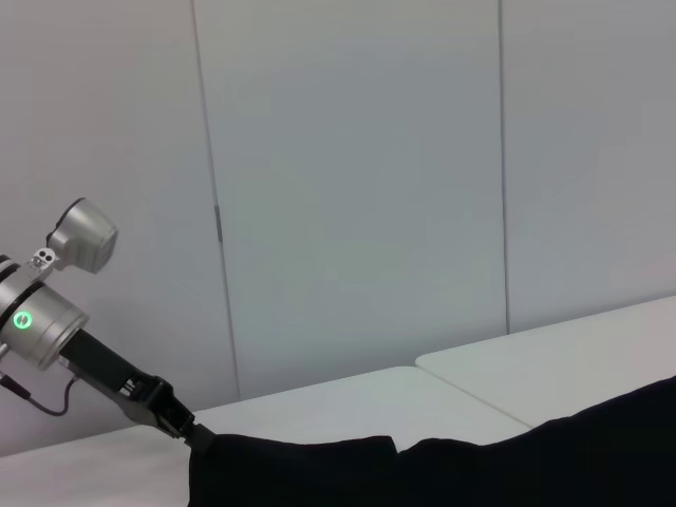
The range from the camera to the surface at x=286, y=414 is 70 cm.
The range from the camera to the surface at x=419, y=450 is 58 cm.
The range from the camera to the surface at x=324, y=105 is 79 cm.
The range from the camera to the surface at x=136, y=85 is 71 cm.
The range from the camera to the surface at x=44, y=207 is 70 cm.
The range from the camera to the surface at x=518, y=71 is 87 cm.
